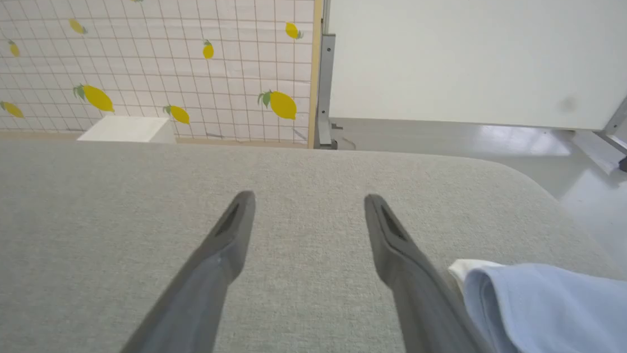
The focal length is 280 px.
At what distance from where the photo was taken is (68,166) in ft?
1.064

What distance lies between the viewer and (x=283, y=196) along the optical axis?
1.000 ft

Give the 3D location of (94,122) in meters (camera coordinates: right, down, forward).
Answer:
(-0.745, -0.183, 0.896)

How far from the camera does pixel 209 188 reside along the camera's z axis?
306 millimetres

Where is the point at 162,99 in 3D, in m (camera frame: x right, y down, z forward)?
(-0.469, -0.241, 0.838)

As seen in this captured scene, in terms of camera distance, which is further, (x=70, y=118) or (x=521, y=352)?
(x=70, y=118)

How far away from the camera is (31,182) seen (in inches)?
11.67

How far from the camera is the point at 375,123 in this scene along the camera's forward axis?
1124 millimetres

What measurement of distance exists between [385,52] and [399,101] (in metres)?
0.192

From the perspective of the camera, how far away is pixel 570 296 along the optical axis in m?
0.184

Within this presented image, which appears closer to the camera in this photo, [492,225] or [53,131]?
[492,225]

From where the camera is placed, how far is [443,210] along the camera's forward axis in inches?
12.13

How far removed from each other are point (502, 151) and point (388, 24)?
65.0cm

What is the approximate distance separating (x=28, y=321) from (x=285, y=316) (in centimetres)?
18.7

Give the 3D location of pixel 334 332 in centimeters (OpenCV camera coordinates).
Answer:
(1.5, 11.0, 19.7)

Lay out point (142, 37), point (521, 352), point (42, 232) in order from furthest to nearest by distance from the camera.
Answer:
1. point (142, 37)
2. point (42, 232)
3. point (521, 352)

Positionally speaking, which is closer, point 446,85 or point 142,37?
point 142,37

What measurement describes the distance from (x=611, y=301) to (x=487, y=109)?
40.84 inches

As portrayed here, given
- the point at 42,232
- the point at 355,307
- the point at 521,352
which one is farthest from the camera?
the point at 42,232

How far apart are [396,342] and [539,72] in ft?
3.828

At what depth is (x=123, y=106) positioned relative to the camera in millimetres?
856

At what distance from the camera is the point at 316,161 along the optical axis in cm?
36.9

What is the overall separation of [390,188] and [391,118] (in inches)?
32.39
